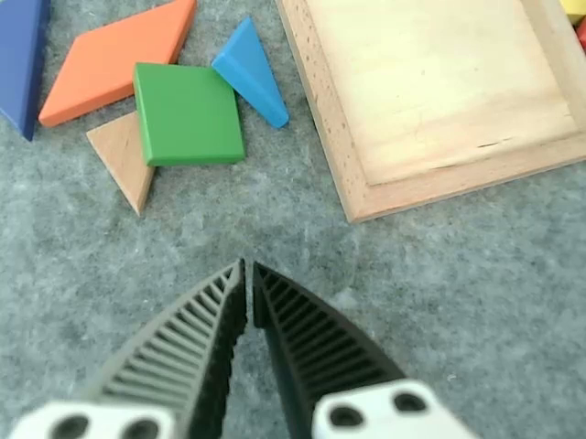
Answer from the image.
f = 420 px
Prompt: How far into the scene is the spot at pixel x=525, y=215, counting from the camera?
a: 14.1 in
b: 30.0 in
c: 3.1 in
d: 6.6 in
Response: d: 6.6 in

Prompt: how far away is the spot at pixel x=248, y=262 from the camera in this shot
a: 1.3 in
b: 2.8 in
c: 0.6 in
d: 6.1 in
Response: d: 6.1 in

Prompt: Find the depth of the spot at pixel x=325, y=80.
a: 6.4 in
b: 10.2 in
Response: a: 6.4 in

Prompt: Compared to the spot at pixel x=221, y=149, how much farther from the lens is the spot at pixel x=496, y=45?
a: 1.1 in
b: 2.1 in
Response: a: 1.1 in

